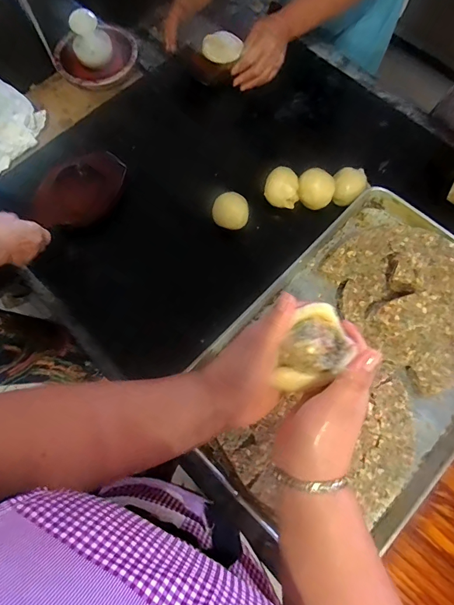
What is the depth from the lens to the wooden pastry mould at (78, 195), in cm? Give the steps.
Edges: (35, 192), (121, 191)
Physical size across the view: about 17.5 cm
Size in the image = sqrt((121 - 35)^2 + (192 - 191)^2) = 86 px
Focal length: about 380 px
Distance = focal length * physical size / size in the image = 380 * 17.5 / 86 = 77.3 cm
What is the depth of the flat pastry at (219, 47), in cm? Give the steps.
Edges: (201, 47), (243, 47)
Physical size across the view: about 10.0 cm
Size in the image = 243 - 201 = 42 px
Distance = focal length * physical size / size in the image = 380 * 10.0 / 42 = 90.5 cm
